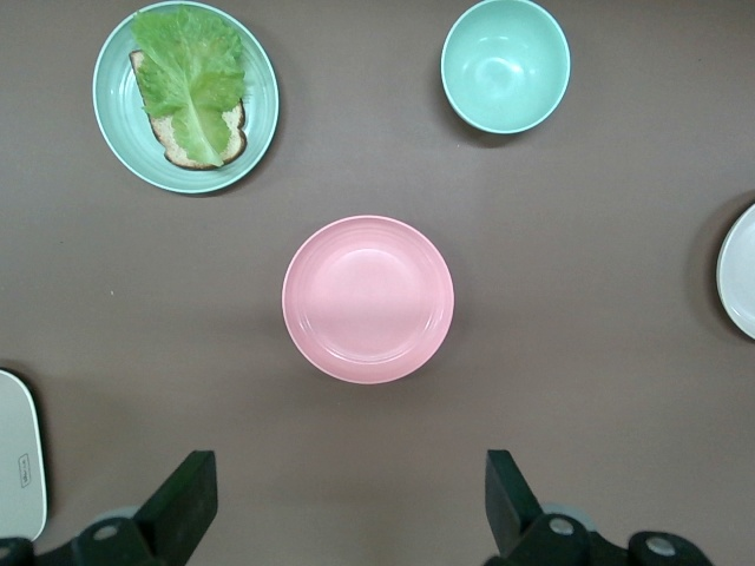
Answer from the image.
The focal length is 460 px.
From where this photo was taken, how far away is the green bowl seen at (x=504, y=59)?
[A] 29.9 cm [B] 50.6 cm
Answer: B
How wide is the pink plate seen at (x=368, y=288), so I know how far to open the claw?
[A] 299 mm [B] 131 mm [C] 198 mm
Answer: C
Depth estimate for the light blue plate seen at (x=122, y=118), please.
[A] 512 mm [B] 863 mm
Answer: A
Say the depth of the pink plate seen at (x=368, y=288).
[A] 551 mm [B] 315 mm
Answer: A
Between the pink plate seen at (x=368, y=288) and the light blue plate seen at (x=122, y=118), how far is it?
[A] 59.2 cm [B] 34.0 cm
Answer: B
